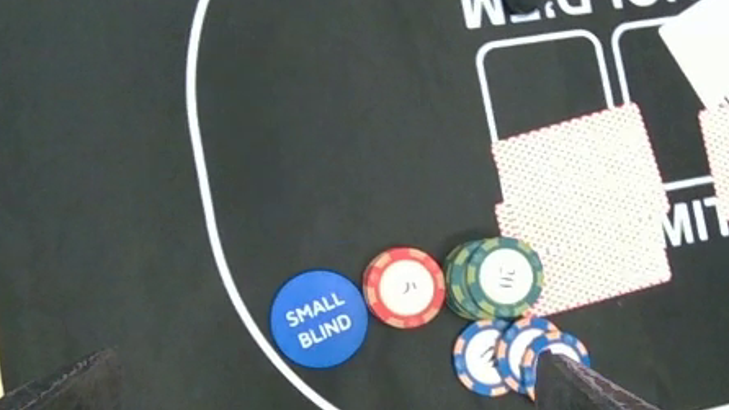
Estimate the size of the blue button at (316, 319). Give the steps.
Real size: about 4.9 cm
Edges: (268, 319), (368, 319)
Size in the image = 368 - 268 = 100 px
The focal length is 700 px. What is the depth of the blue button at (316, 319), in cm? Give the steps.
Depth = focal length * real size / size in the image = 700 * 4.9 / 100 = 34.3 cm
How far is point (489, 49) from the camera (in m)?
0.37
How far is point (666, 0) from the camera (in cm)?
39.0
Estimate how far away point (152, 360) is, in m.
0.34
